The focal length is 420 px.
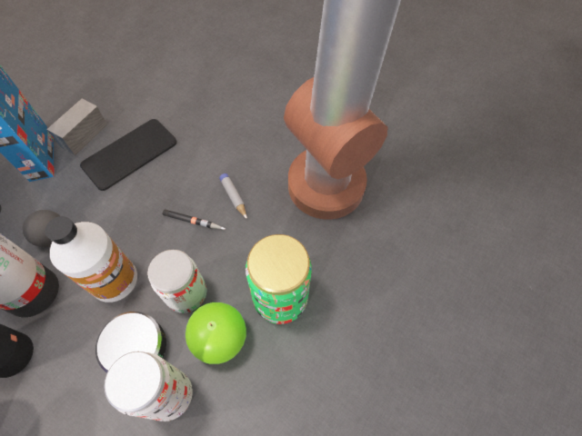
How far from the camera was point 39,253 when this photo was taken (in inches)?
25.26

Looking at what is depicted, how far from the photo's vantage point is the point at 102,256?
51.3 cm

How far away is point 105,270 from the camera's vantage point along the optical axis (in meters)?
0.53

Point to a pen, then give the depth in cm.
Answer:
(191, 219), 66.0 cm

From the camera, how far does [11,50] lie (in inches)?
33.70

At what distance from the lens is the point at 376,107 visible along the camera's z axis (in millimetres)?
787

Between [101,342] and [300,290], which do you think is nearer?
[300,290]

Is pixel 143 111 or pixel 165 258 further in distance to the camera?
pixel 143 111

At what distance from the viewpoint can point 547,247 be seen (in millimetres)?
651

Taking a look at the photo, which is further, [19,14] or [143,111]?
[19,14]

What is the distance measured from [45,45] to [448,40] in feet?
2.74

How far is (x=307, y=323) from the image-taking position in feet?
1.94

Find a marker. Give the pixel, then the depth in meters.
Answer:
(233,193), 0.676 meters

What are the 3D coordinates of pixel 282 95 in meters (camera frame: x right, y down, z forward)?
(-0.017, -0.234, 0.800)

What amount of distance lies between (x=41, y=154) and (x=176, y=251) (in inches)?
12.88

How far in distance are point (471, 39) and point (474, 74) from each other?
103 mm

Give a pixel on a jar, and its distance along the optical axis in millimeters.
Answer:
[177,281], 520 millimeters

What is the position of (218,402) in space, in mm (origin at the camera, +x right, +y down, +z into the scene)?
(-94, 240, 543)

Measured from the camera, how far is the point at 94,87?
808 mm

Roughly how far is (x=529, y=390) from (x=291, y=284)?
1.172 feet
